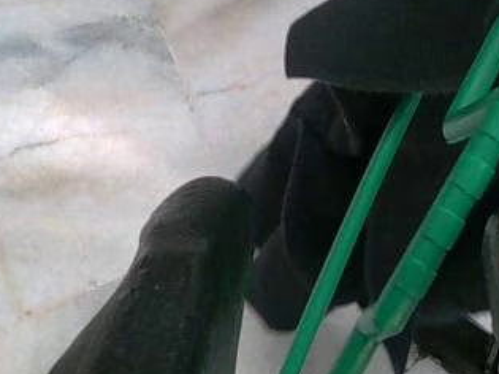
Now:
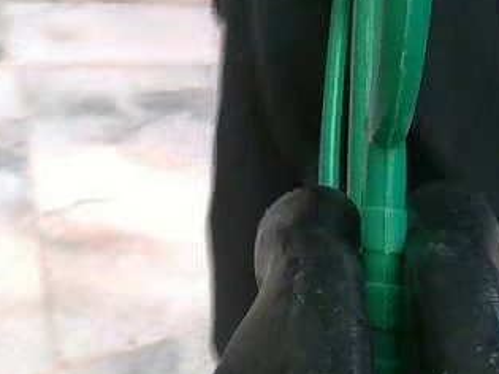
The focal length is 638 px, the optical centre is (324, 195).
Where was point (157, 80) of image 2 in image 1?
[79, 11]
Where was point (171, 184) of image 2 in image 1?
[110, 119]
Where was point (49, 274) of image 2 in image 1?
out of view
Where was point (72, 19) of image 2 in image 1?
out of view
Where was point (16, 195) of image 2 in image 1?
out of view
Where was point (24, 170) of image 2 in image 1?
out of view
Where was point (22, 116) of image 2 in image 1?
out of view
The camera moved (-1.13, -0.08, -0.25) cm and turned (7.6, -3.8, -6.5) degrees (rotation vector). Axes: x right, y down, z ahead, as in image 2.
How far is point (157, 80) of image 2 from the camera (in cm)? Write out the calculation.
Same point in image 1: (79, 11)
Lens distortion: small
Without the rotation = (79, 11) rotated by (-7.6, 3.8, 6.5) degrees = (149, 80)
Shift in x = 149 − 157 = -8 px, too small to triangulate
Depth ≈ 91.8 cm
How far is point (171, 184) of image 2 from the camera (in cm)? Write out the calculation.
Same point in image 1: (110, 119)
Lens distortion: small
Without the rotation = (110, 119) rotated by (-7.6, 3.8, 6.5) degrees = (163, 184)
Shift in x = 163 − 171 = -8 px, too small to triangulate
Depth ≈ 85.0 cm
